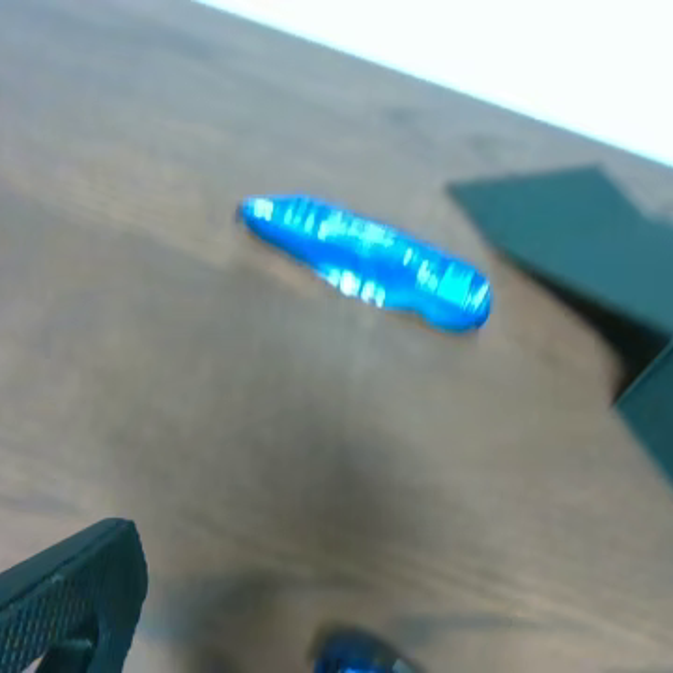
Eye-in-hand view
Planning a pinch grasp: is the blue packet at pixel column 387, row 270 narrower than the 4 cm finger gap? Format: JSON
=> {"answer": false}
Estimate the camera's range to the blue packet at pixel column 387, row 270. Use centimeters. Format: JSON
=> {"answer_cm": 40.5}
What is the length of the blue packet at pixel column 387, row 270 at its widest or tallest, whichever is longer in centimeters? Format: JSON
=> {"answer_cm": 18.0}
